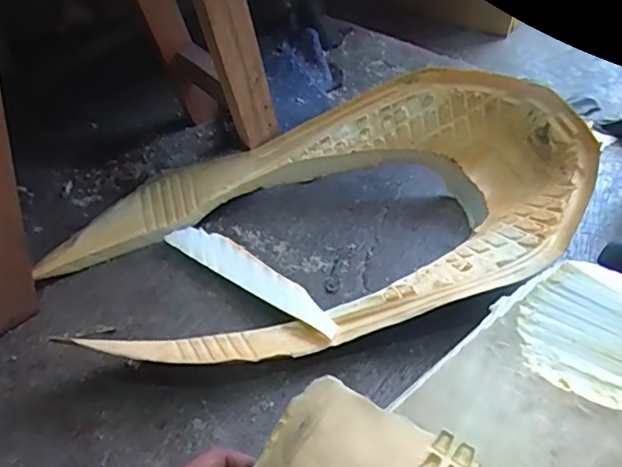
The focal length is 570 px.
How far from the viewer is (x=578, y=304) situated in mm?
510

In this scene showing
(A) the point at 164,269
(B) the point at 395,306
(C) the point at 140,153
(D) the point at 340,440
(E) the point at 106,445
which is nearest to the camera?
(D) the point at 340,440

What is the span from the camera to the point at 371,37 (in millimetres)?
1142

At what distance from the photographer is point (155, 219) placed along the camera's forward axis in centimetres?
77.1

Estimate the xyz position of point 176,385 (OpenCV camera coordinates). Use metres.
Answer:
(-0.148, 0.167, 0.632)

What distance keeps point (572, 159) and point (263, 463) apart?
54.7cm

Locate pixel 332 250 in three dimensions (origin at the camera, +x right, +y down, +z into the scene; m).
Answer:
(0.028, 0.023, 0.775)

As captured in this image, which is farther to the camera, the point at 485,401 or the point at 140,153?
the point at 140,153

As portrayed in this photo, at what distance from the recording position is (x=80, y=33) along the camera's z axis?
1095 mm

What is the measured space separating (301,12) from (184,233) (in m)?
0.57

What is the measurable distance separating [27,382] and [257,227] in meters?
0.34

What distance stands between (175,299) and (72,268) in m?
0.14

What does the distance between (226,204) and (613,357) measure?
526mm

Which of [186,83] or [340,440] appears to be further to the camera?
[186,83]

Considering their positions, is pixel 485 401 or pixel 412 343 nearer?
pixel 485 401

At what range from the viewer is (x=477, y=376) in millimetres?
488

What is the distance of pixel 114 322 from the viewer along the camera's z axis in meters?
0.70

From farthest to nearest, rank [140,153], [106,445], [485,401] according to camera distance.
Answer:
[140,153] > [106,445] > [485,401]

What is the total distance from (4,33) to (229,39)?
0.44m

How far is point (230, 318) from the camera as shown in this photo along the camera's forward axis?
2.299ft

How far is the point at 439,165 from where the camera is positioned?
81.9 cm

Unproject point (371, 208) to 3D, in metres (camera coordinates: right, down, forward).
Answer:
(0.089, -0.037, 0.836)

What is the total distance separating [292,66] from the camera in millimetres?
1021
